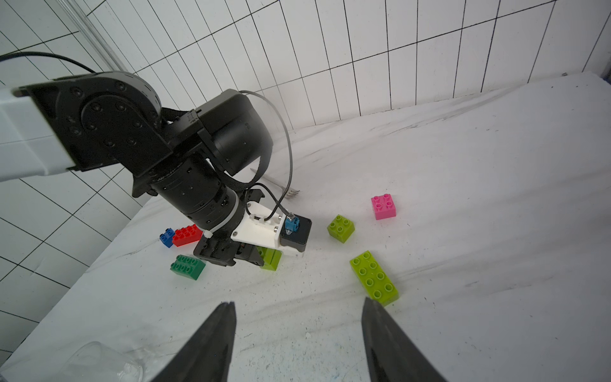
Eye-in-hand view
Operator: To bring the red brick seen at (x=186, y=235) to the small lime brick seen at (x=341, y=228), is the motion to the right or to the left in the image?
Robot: right
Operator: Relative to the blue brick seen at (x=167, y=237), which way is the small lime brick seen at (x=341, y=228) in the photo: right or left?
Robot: right
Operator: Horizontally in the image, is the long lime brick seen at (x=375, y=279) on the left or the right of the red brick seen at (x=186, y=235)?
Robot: right
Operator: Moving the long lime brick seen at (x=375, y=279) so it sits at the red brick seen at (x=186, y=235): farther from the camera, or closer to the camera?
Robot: farther
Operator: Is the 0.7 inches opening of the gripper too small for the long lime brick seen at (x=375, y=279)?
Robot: yes
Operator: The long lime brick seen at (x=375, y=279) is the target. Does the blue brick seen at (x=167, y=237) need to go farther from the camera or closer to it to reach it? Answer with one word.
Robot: closer
